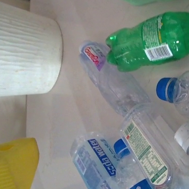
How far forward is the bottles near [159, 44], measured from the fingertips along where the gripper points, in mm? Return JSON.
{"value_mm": 153}
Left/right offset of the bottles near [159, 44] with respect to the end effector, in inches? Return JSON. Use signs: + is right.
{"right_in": 1.4}
